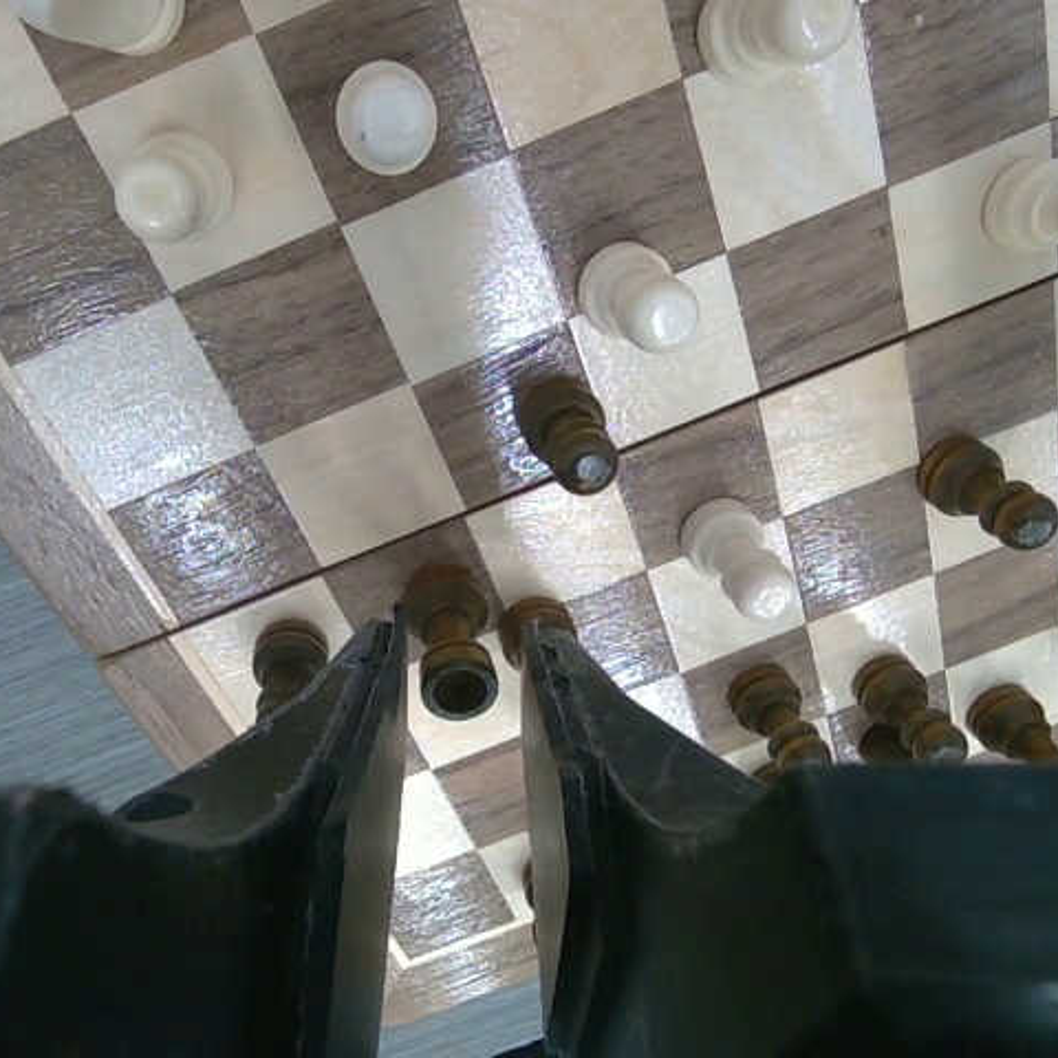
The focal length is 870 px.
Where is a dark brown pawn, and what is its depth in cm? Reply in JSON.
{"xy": [962, 472], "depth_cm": 17.1}
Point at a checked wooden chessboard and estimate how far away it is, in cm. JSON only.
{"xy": [272, 402], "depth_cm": 15.5}
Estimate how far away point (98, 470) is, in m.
0.156
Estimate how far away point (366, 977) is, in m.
0.095
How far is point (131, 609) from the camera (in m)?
0.169
